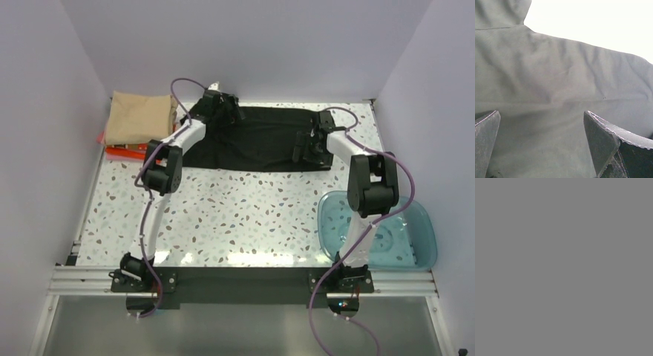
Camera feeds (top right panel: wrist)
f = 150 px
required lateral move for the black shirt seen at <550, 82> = right
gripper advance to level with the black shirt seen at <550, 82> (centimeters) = 6.0
